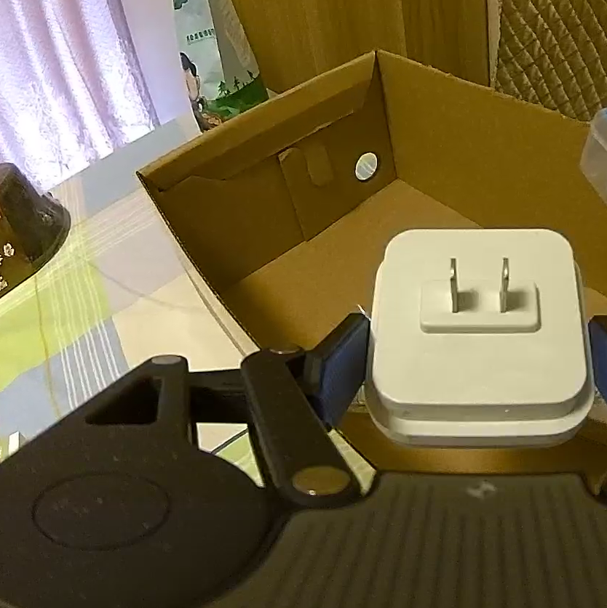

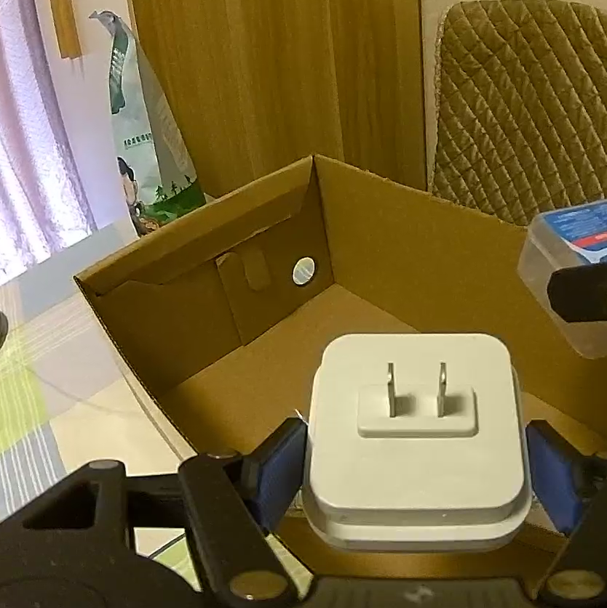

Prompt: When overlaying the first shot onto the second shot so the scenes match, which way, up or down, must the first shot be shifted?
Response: Down

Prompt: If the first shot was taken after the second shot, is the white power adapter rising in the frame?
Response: Yes

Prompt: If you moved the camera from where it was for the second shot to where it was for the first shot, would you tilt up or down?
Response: Down

